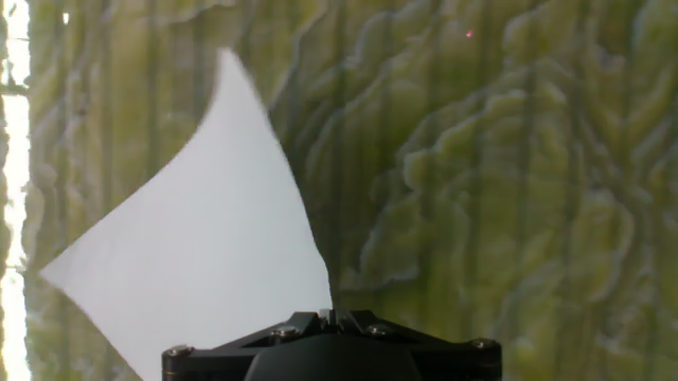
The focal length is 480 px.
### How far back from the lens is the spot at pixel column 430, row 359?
11.9cm

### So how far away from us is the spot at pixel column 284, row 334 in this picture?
13.3cm

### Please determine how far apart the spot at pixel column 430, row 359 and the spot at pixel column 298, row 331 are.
3.9cm

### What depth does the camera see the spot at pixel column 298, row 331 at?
13.6cm

